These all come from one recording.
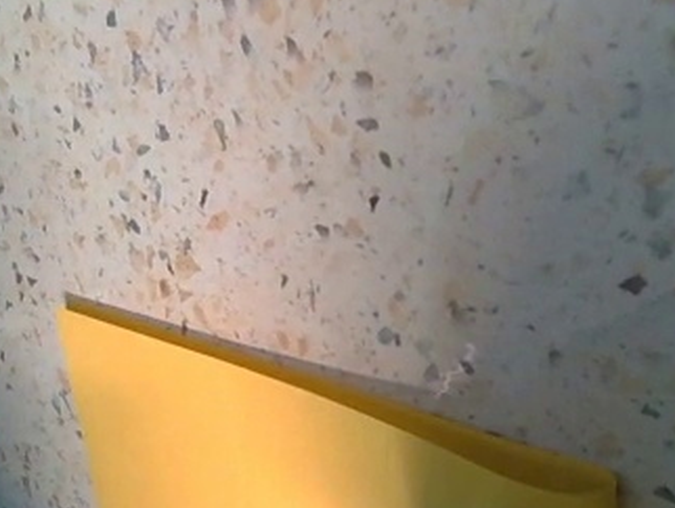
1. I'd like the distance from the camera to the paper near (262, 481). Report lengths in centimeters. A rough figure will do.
11
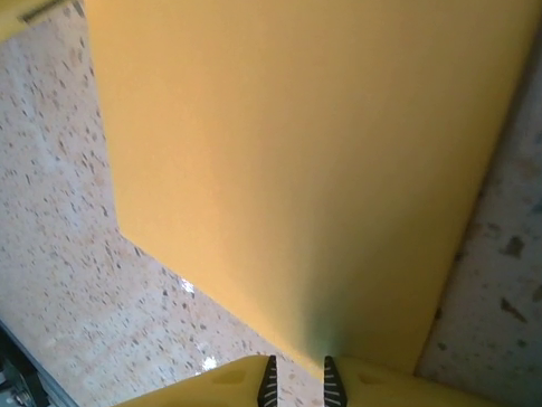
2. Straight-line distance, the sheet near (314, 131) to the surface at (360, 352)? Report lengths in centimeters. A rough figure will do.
4
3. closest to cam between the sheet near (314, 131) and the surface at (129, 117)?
sheet near (314, 131)
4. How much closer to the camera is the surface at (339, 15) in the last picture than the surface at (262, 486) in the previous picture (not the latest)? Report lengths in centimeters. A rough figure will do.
5
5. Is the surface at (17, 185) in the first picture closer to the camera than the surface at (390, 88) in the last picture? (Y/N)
N
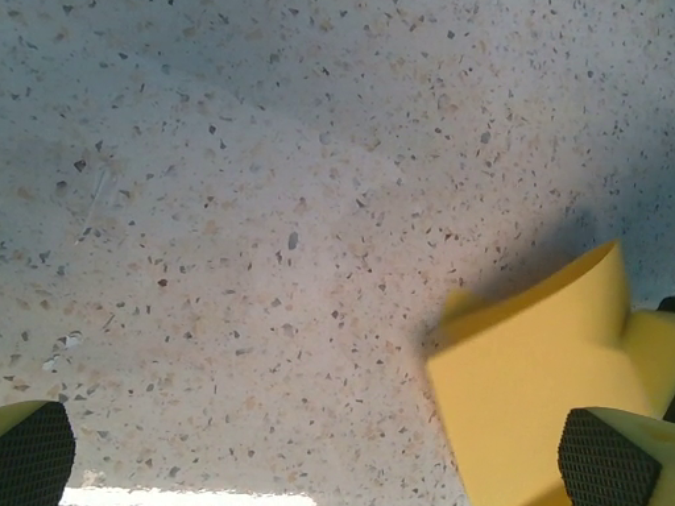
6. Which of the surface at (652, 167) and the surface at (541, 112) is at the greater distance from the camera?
surface at (652, 167)
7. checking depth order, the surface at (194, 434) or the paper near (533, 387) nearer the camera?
surface at (194, 434)
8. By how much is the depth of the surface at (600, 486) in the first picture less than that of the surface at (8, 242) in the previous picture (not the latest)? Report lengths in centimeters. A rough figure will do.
17
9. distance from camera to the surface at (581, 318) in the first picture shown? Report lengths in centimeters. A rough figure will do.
7
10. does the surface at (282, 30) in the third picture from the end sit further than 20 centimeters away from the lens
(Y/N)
N
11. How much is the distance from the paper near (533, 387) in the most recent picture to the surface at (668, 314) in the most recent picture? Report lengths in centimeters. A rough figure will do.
6
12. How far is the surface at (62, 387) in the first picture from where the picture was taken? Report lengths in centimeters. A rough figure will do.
14
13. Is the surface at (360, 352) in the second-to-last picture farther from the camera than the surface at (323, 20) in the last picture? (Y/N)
N
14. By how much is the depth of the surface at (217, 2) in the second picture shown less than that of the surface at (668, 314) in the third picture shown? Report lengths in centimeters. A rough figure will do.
13
